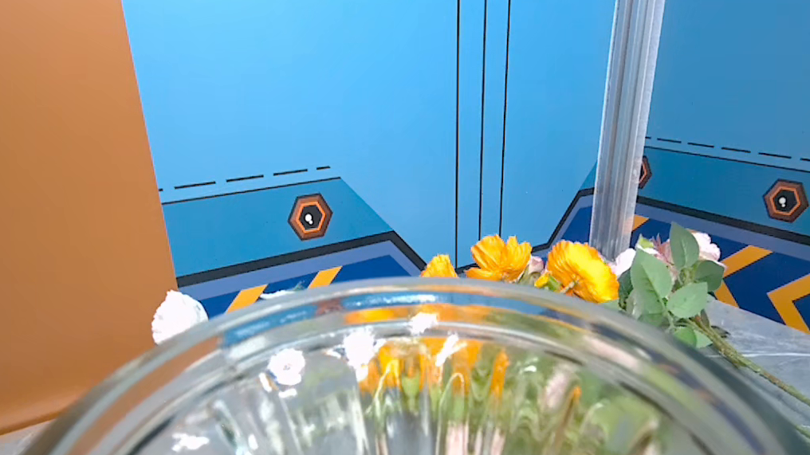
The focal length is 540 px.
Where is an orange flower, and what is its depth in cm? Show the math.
Position in the image: (575, 264)
Endpoints: (547, 259), (617, 282)
Span in the image = √((617 - 547)² + (282 - 259)²) = 74 px
Actual span ≈ 6.2 cm
Depth = focal length · actual span / span in the image = 540 · 6.2 / 74 = 45.2 cm
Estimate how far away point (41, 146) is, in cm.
40.6
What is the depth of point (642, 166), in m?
0.751
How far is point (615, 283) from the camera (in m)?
0.462
